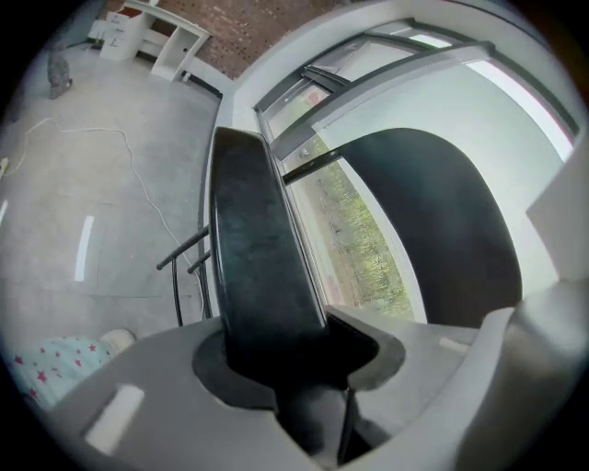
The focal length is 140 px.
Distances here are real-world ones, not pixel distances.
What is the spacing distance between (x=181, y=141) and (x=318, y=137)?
1.00m

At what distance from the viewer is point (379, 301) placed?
1.593 feet

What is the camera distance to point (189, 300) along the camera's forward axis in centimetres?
45.2

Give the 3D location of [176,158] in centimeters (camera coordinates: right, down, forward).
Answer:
(-77.7, -50.0, 67.5)

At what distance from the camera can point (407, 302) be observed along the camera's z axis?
16.15 inches

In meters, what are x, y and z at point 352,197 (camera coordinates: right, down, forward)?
(0.266, -0.177, 0.612)

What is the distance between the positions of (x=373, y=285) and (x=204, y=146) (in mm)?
1477

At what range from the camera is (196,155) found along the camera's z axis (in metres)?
0.82

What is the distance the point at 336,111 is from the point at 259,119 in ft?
2.73

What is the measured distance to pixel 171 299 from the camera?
0.40 meters

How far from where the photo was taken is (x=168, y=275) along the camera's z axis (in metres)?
0.43

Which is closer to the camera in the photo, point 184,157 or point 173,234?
point 173,234

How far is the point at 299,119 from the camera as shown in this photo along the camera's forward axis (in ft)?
2.21

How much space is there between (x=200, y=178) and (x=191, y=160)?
17.1 cm

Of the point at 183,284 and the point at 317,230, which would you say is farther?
the point at 317,230

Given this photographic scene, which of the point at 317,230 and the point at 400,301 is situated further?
the point at 317,230

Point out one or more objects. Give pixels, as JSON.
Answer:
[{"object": "black padded seat", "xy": [253, 277]}]

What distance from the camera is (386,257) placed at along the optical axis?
0.49m
